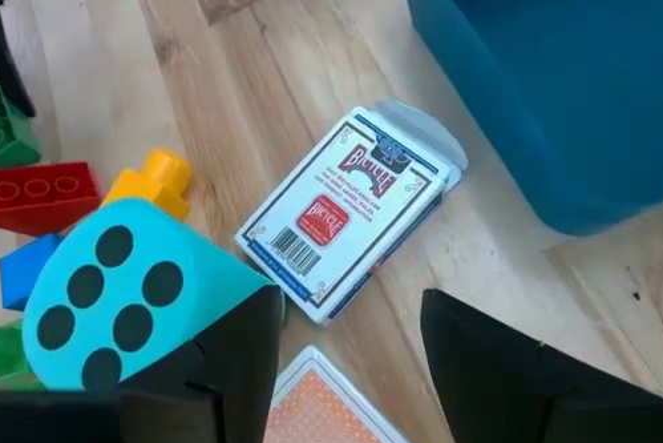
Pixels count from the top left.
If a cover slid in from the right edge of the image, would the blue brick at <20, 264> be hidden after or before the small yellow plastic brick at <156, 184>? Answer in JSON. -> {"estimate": "after"}
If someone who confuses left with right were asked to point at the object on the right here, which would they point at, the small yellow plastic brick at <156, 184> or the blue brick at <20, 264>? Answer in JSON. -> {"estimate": "the blue brick"}
